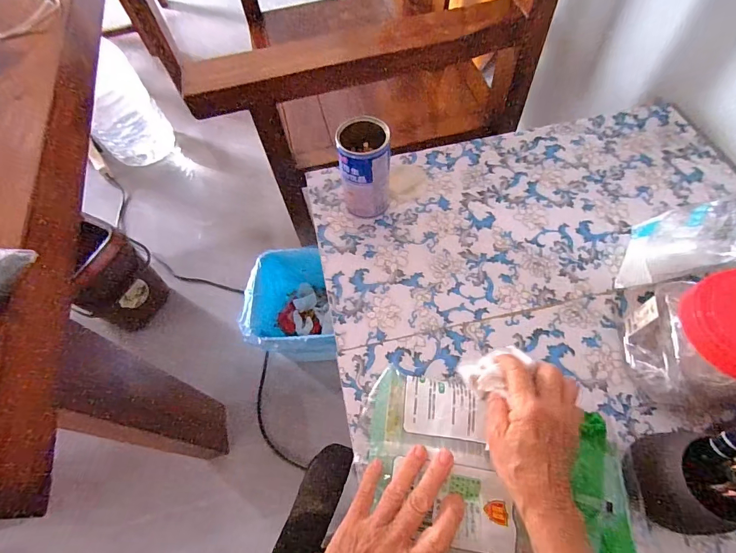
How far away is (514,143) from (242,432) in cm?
87.4

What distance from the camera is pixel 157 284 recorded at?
3.564 feet

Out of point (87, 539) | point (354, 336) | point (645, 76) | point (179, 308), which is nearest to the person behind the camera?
point (354, 336)

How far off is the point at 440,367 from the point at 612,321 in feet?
0.694

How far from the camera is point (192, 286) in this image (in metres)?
1.245

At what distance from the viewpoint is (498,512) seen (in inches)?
13.32

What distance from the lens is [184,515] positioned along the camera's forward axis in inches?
34.47

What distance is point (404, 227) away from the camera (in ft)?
1.801

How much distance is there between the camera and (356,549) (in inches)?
12.47

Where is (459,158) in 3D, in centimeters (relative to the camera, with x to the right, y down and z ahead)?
(14.1, -18.3, 61.0)

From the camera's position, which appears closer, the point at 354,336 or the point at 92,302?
the point at 354,336

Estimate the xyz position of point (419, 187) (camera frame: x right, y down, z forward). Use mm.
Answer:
(75, -130, 582)

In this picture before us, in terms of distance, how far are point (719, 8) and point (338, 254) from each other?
25.59 inches

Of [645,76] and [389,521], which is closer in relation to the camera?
[389,521]

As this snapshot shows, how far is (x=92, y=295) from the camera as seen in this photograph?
3.028 feet

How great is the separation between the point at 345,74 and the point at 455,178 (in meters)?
0.262

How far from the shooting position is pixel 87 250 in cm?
87.7

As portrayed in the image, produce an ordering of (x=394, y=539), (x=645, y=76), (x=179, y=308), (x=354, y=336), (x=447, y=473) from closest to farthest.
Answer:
(x=394, y=539) < (x=447, y=473) < (x=354, y=336) < (x=645, y=76) < (x=179, y=308)

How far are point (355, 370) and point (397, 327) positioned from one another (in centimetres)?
7.3

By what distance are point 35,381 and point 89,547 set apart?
75.0 cm

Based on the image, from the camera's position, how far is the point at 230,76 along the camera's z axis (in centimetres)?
59.2

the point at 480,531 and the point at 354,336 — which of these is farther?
the point at 354,336

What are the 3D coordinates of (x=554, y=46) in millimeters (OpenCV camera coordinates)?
(399, -493, 847)
